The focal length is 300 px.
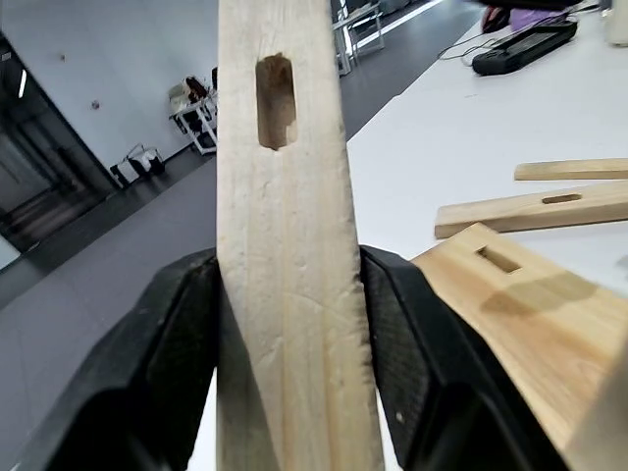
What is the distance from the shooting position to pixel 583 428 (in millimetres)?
144

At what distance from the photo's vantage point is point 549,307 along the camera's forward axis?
0.200 m

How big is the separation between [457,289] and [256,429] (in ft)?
0.692

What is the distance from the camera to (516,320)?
0.202 metres

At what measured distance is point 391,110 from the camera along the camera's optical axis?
0.699 metres

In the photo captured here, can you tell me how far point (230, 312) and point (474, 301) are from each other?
0.206 m

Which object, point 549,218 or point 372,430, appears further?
point 549,218

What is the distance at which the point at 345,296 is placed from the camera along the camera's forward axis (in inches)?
3.01

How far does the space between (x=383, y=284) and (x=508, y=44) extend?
32.38 inches

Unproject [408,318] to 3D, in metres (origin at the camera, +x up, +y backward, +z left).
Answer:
(-0.014, -0.060, -0.020)

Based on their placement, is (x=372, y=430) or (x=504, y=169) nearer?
(x=372, y=430)

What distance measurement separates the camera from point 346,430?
0.068 m

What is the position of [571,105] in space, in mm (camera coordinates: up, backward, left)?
(202, -421, -371)

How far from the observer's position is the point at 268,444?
0.069 metres

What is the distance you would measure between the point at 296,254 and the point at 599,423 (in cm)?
17.9

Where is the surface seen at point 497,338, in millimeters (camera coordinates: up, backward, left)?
(-60, -197, -123)

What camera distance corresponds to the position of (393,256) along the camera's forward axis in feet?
0.264

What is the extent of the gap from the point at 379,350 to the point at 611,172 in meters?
0.353

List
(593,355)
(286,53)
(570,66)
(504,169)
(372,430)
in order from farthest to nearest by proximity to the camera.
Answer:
(570,66), (504,169), (593,355), (286,53), (372,430)

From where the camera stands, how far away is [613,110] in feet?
1.226

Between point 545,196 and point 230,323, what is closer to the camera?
point 230,323

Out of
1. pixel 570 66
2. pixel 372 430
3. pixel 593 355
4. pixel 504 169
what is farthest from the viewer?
pixel 570 66

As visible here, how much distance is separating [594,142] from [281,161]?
43.0cm
